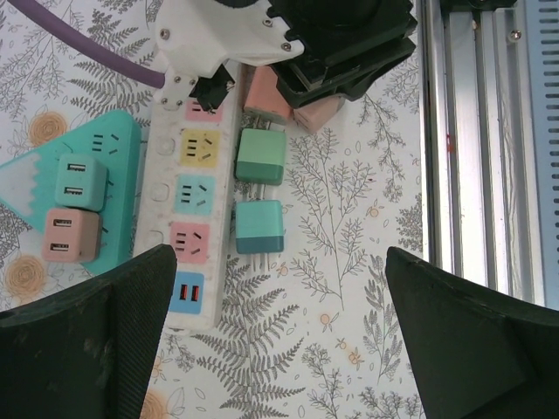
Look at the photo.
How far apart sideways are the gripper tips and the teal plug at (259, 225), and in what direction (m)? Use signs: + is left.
0.017
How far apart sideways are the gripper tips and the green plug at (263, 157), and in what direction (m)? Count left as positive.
0.014
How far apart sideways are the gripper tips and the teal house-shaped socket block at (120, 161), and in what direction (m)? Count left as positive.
0.142
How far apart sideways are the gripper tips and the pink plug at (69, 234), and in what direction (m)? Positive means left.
0.155
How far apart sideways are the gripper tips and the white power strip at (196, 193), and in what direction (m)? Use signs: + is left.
0.072
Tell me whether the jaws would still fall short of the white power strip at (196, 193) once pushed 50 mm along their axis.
yes
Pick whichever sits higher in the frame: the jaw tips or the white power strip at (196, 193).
the white power strip at (196, 193)
